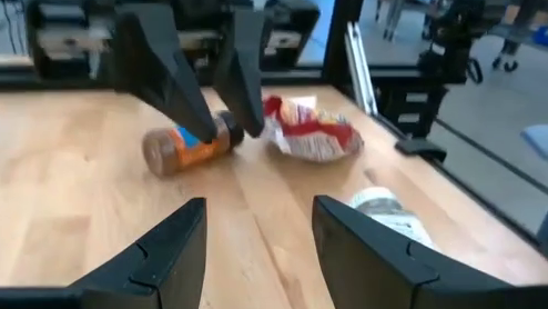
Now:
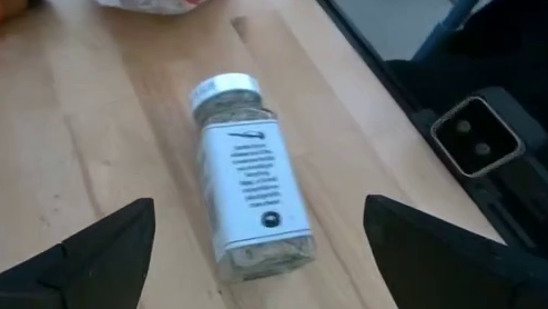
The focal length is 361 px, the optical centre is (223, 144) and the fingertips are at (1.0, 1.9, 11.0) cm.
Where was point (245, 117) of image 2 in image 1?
[392, 214]
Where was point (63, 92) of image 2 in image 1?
[250, 202]
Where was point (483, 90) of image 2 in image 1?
out of view
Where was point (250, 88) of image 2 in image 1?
[391, 197]
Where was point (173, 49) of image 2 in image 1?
[321, 185]
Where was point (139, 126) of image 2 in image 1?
[304, 228]
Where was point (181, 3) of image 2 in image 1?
[335, 151]
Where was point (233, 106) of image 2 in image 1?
[380, 208]
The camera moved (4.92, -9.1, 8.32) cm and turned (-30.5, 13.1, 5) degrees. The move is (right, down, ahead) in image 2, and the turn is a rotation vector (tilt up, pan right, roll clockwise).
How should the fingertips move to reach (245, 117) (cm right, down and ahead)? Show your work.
In image 1: (392, 214)
Lens distortion: small
With the camera's turn undone = (392, 214) rotated by (30.5, -13.1, -5) degrees = (301, 6)
Shift in y = 6 - 117 = -111 px
Pixels from centre = 6 - 144 = -138 px
Depth = (focal length * move down - pixels from centre * move ahead) / shift = (361 * (-9.1) - (-138) * 8.32) / (-111) = (-3285.1 - (-1148.16)) / (-111) = -2136.94 / (-111) = 19.3 cm
Right of the camera = (x - centre x) * depth / focal length = (245 - 223) * 19.3 / 361 = 1.2 cm
Down from the camera = (y - centre y) * depth / focal length = (117 - 144) * 19.3 / 361 = -1.4 cm
Offset = (right, down, depth) - fingertips = (1.2, -1.4, 19.3) - (1.0, 1.9, 11.0) = (0.2, -3.3, 8.3) cm
If I closed now, would that point be between the fingertips? no
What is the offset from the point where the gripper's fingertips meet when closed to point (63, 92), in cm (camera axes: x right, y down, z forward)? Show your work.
In image 1: (250, 202)
Lens distortion: small
With the camera's turn undone = (250, 202) rotated by (30.5, -13.1, -5) degrees = (160, 3)
Shift in x = 160 - 63 = 97 px
Pixels from centre = 160 - 223 = -63 px
Depth = (focal length * move right - pixels from centre * move ahead) / shift = (361 * 4.92 - (-63) * 8.32) / 97 = (1776.12 - (-524.16)) / 97 = 2300.28 / 97 = 23.7 cm
Right of the camera = (x - centre x) * depth / focal length = (63 - 223) * 23.7 / 361 = -10.5 cm
Down from the camera = (y - centre y) * depth / focal length = (92 - 144) * 23.7 / 361 = -3.4 cm
Offset = (right, down, depth) - fingertips = (-10.5, -3.4, 23.7) - (1.0, 1.9, 11.0) = (-11.5, -5.3, 12.7) cm
If I closed now, would that point be between the fingertips? no
